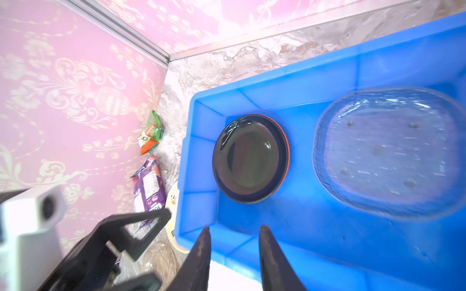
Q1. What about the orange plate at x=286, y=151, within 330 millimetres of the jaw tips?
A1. yes

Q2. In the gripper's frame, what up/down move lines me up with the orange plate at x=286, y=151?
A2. 41 millimetres down

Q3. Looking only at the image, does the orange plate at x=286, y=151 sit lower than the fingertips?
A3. no

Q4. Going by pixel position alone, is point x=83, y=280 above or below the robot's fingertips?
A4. below

